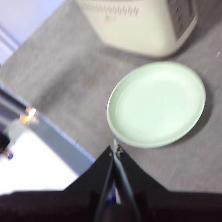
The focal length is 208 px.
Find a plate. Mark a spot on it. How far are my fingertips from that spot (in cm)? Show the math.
Where the fingertips would meet: at (114, 150), depth ≈ 13.4 cm
Plate: at (157, 104), depth ≈ 43.3 cm
Forward = object depth - fingertip depth = 43.3 - 13.4 = 29.9 cm
Right of the fingertips ≈ 8.9 cm
Down from the fingertips ≈ -3.9 cm
Straight-line distance = √(forward² + right² + down²) = √(29.9² + 8.9² + (-3.9)²) = 31.4 cm
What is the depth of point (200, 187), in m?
0.332
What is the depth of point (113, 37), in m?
0.527
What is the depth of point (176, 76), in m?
0.438
